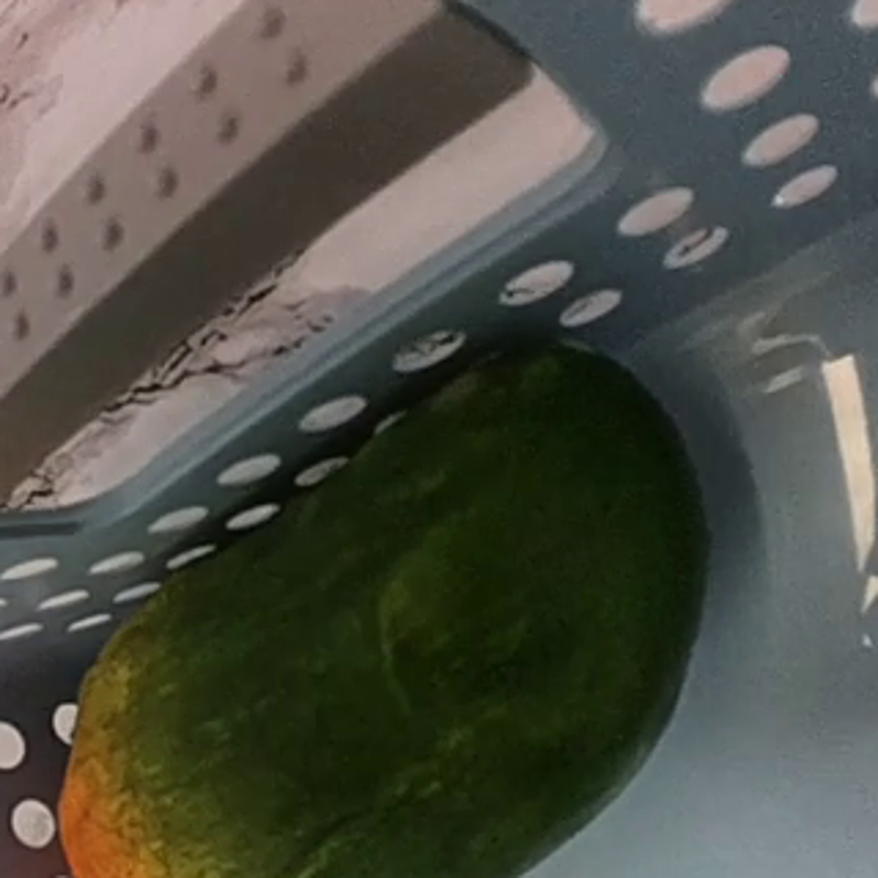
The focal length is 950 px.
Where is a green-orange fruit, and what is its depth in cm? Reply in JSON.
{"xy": [366, 714], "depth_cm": 9.6}
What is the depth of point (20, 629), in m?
0.143
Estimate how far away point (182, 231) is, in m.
0.063
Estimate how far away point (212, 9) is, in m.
0.160
